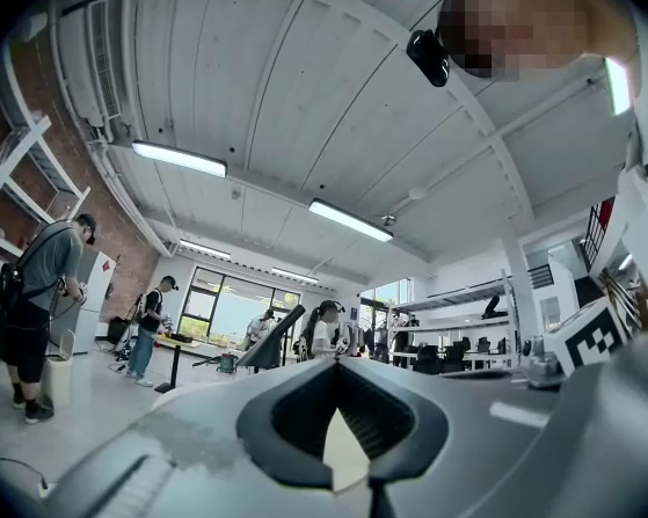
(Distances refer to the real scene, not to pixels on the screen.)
[request] How far is pixel column 208, row 371 to pixel column 289, row 148? Round it.
[reply] Around 383 centimetres.
[request] distance between pixel column 436, row 301 and pixel column 279, row 284? Round it.
[reply] roughly 382 centimetres
[request] please estimate depth for pixel column 279, row 284
Round it.
[reply] I'd estimate 474 centimetres.
[request] How far are pixel column 199, row 350 and pixel column 221, row 276 from each other? Round it.
[reply] Straight line: 198 centimetres.
[request] Quick one: depth of pixel column 467, row 182? Round it.
[reply] Close to 144 centimetres.
[request] Figure out the depth difference between pixel column 221, row 276 and the closer pixel column 436, row 301
Round it.
[reply] 211 centimetres farther.
[request] How far does the camera sit from pixel column 199, row 350? Round it.
[reply] I'd say 347 centimetres.
[request] What is the depth value of pixel column 289, row 148? Round it.
[reply] I'd say 151 centimetres.
